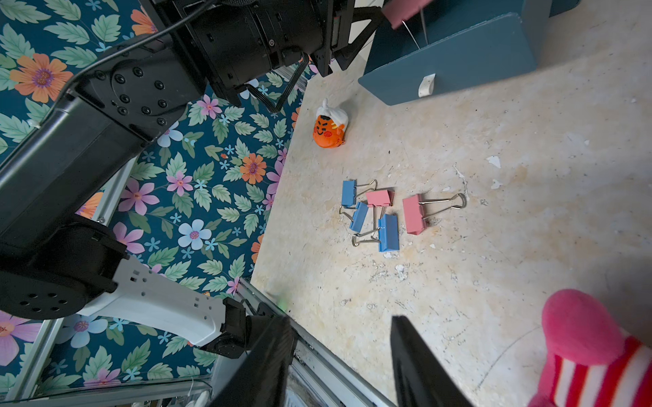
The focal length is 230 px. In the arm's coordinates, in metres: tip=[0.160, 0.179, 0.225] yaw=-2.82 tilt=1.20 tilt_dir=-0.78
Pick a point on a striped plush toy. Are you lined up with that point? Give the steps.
Striped plush toy: at (593, 352)
Going straight down, the gripper lands at: (509, 334)
Offset right in the image ≈ 0.060 m
Offset up in the image ≈ -0.009 m
Image right, in the arm's axes = (cos(yaw), sin(yaw)) = (cos(-2.82), sin(-2.82)) = (-0.949, -0.316)
Image up, in the arm's axes = (-sin(yaw), cos(yaw)) = (0.316, -0.949)
Move = offset right · image right + offset up · image up = 0.060 · (-0.949, -0.316) + (-0.009) · (0.316, -0.949) = (-0.060, -0.010) m
New position = tip + move = (0.160, 0.179) + (-0.060, -0.010) = (0.100, 0.169) m
Distance to move = √((-0.060)² + (-0.010)²) = 0.061 m
Lined up (within 0.02 m)? 0.061 ≥ 0.02, so no
